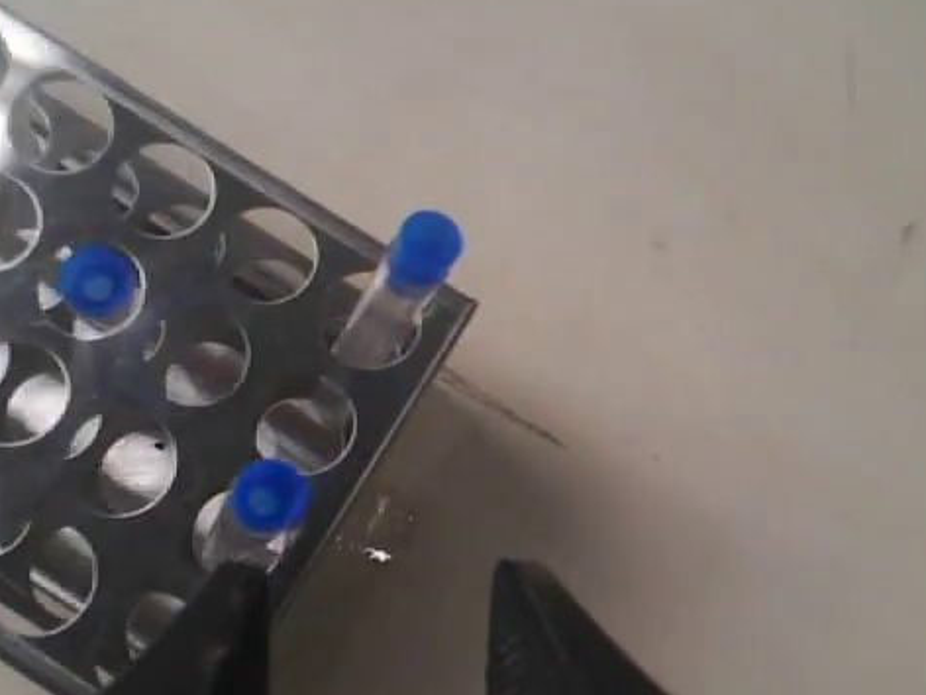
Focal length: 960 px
How should I move — left/right, up/down — so the gripper aims at the blue-capped tube seen at column 379, row 330 in centimeters?
=> 0 cm left; 1 cm up
Please report the left/right offset of the blue cap seen at column 269, row 493 from the gripper. (in centimeters)
=> 2 cm left
Along the gripper's pointing direction, how far is the fingertip plane from the blue-capped tube seen at column 379, row 330 in centimeters?
=> approximately 9 cm
How far ahead, along the approach direction, is the blue cap seen at column 269, row 493 from the gripper fingers in centimeters?
=> approximately 3 cm
